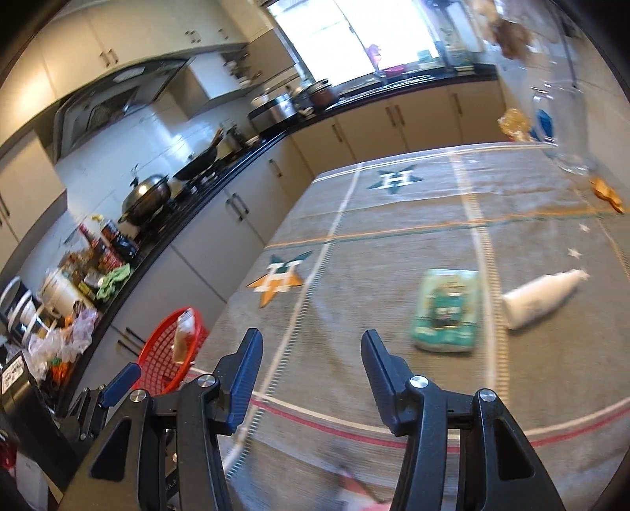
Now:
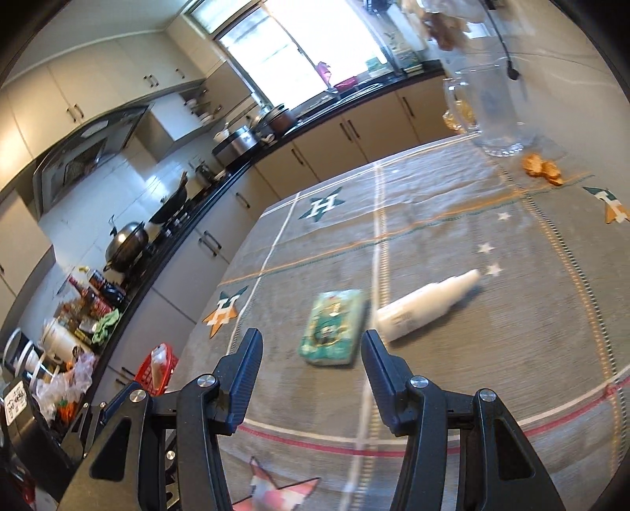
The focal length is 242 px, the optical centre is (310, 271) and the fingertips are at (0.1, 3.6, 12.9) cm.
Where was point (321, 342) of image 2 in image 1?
[440, 325]
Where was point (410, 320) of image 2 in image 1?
[538, 308]
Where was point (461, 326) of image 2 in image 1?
[565, 321]
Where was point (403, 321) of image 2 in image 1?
[532, 308]
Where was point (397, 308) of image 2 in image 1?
[526, 294]
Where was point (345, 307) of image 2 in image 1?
[464, 287]
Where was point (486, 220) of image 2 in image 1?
[570, 228]
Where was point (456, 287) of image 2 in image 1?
[567, 282]
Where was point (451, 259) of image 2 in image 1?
[549, 256]
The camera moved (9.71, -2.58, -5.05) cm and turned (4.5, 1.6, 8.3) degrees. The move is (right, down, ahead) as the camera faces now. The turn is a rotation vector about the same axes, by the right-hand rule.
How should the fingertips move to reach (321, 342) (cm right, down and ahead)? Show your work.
Same point in image 1: (440, 325)
Lens distortion: too large to triangulate
Depth by eye ≈ 22.2 cm
Right of the camera ≈ 1.0 cm
Down from the camera ≈ 6.8 cm
From the fingertips = (right, down, depth) - fingertips = (1.0, 6.8, 22.2) - (0.1, 3.6, 12.9) = (0.9, 3.2, 9.3) cm
Between the fingers? no
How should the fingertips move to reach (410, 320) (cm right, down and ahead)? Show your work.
Same point in image 1: (538, 308)
Lens distortion: too large to triangulate
Depth by eye ≈ 17.9 cm
Right of the camera ≈ 8.0 cm
Down from the camera ≈ 3.9 cm
From the fingertips = (right, down, depth) - fingertips = (8.0, 3.9, 17.9) - (0.1, 3.6, 12.9) = (7.9, 0.3, 5.0) cm
Between the fingers? no
